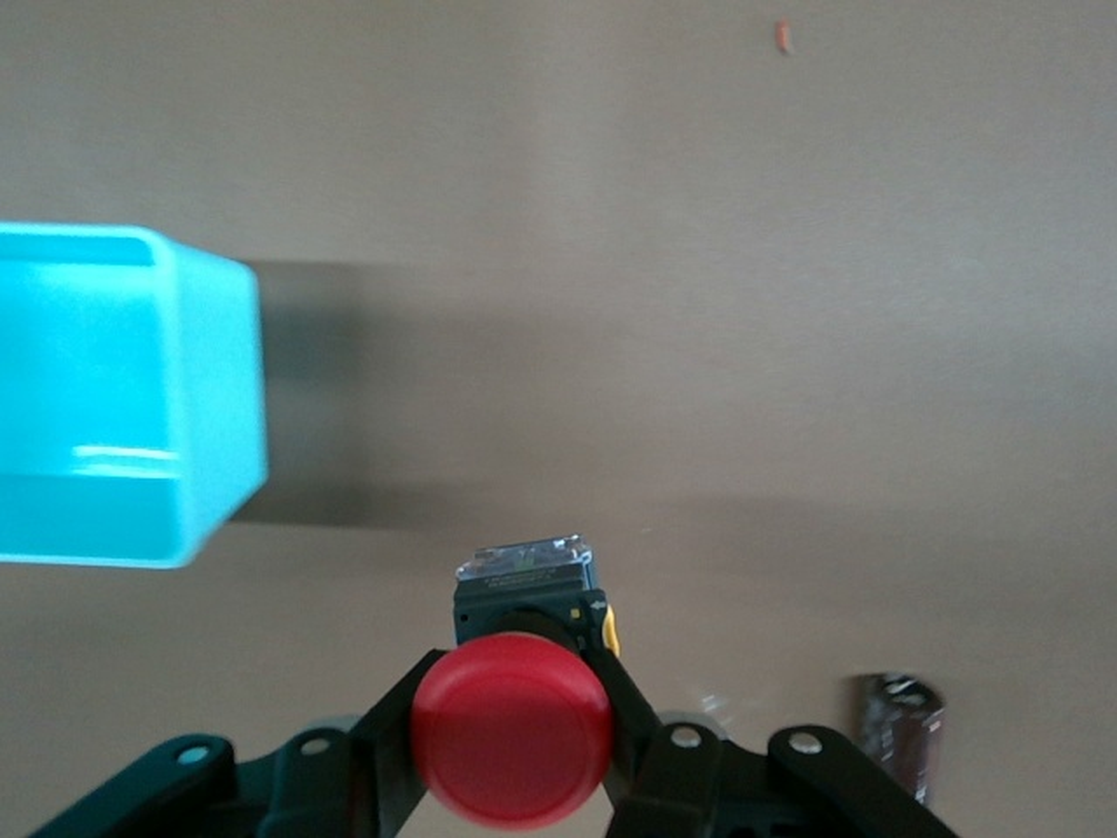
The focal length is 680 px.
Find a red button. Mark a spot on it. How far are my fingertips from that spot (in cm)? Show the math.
Where the fingertips would meet: at (521, 682), depth ~ 16.4 cm
Red button: at (510, 714), depth ~ 11.9 cm
Forward = object depth - fingertip depth = 11.9 - 16.4 = -4.5 cm
Right of the fingertips ~ 0.1 cm
Down from the fingertips ~ -1.1 cm
Distance = sqrt(forward**2 + right**2 + down**2) = sqrt((-4.5)**2 + 0.1**2 + (-1.1)**2) = 4.6 cm
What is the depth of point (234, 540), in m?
0.291
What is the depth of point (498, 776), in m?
0.120
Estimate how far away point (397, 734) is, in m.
0.121
